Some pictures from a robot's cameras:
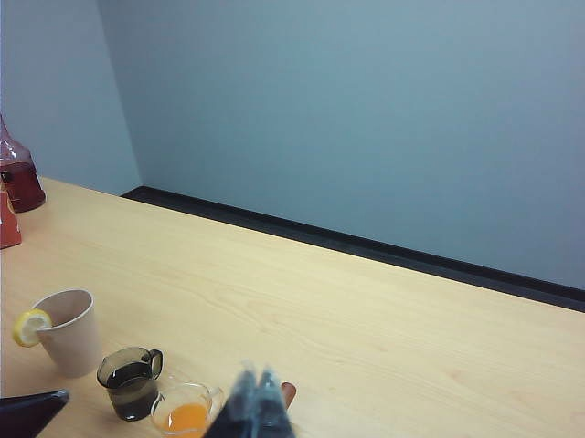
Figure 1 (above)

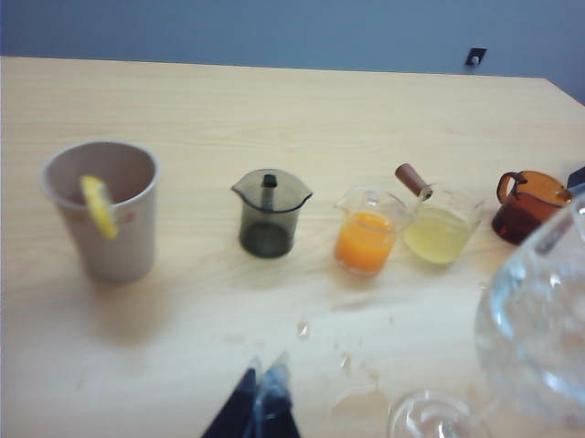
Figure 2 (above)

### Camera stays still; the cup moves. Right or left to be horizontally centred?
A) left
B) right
B)

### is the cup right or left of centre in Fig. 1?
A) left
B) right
A)

